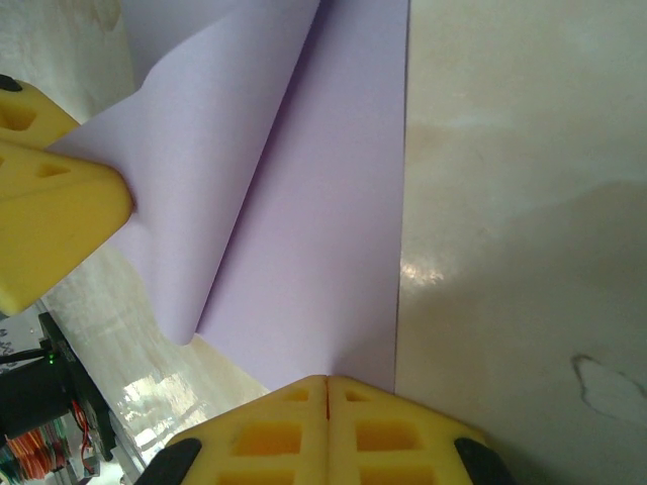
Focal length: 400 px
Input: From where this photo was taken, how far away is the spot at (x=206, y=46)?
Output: 0.066 meters
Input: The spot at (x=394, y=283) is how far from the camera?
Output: 0.072 meters
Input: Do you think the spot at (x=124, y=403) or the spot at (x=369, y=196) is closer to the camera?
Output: the spot at (x=369, y=196)
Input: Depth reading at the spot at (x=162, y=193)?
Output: 0.092 meters
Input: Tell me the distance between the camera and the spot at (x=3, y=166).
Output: 0.084 meters
